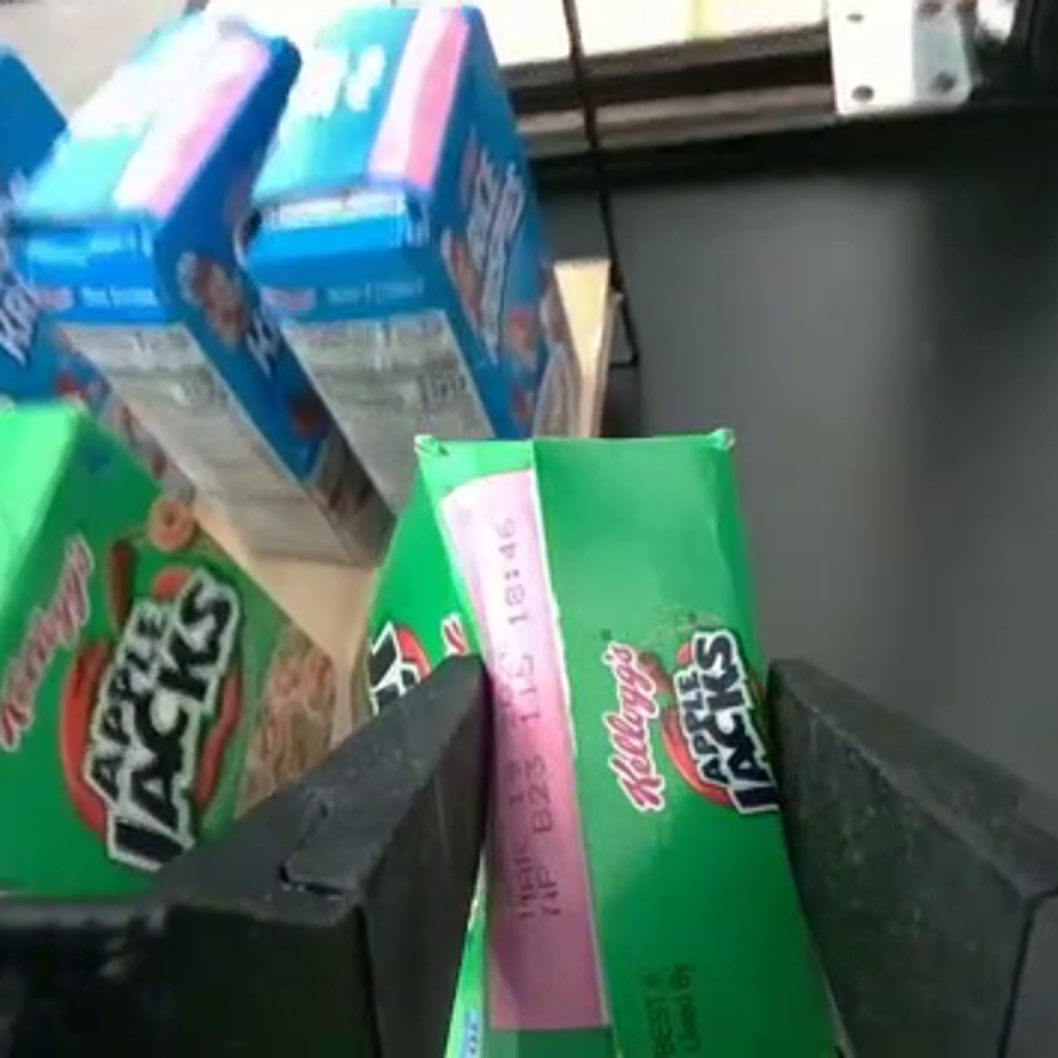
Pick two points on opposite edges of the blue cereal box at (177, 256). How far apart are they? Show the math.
Actual span ≈ 11.6 cm
Edges: (137, 50), (230, 521)
Span in the image = sqrt((230 - 137)^2 + (521 - 50)^2) = 480 px
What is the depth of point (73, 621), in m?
0.160
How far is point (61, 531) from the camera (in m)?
0.156
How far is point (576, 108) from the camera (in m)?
0.436
